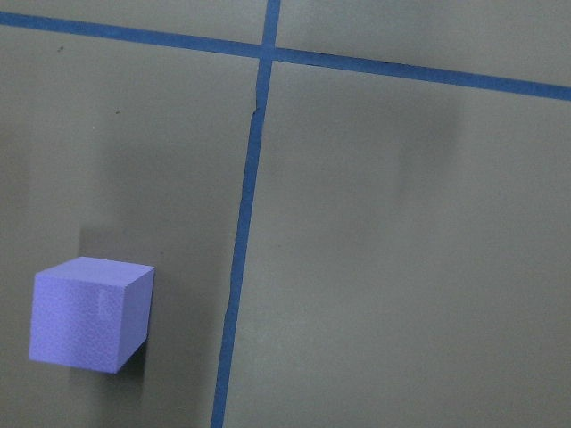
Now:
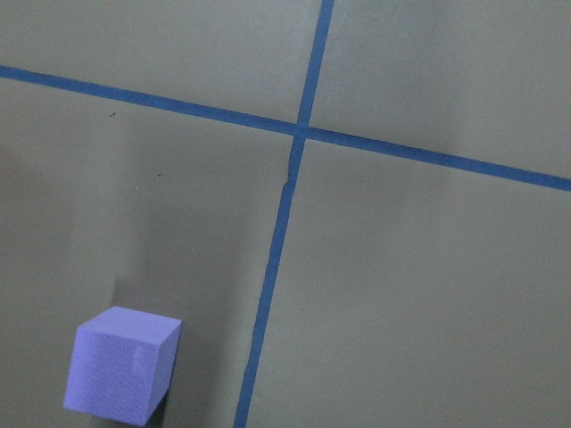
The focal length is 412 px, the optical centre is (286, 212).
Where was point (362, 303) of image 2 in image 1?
[345, 237]
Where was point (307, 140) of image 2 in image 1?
[274, 62]
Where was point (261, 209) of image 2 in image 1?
[230, 143]
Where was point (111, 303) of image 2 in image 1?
[78, 253]
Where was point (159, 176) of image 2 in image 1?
[116, 113]
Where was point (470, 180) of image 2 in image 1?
[455, 95]
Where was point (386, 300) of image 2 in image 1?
[370, 231]
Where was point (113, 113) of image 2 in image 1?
[61, 47]
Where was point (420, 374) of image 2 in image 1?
[410, 308]
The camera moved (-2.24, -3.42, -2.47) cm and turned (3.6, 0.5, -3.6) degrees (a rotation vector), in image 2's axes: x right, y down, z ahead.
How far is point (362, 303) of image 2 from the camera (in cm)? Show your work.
Match in image 1: (345, 237)
Lens distortion: small
With the camera's turn undone = (345, 237) rotated by (-3.6, -0.5, 3.6) degrees = (339, 267)
Parallax in y = 267 - 303 = -36 px
Pixels from centre = 267 - 212 = 55 px
Depth = (focal length × move down - pixels from centre × move ahead) / parallax = (412 × (-3.42) - 55 × (-2.47)) / (-36) = (-1409.04 - (-135.85)) / (-36) = -1273.19 / (-36) = 35.4 cm
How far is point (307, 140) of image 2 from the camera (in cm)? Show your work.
Match in image 1: (274, 62)
Lens distortion: small
With the camera's turn undone = (274, 62) rotated by (-3.6, -0.5, 3.6) degrees = (279, 90)
Parallax in y = 90 - 140 = -50 px
Pixels from centre = 90 - 212 = -122 px
Depth = (focal length × move down - pixels from centre × move ahead) / parallax = (412 × (-3.42) - (-122) × (-2.47)) / (-50) = (-1409.04 - 301.34) / (-50) = -1710.38 / (-50) = 34.2 cm
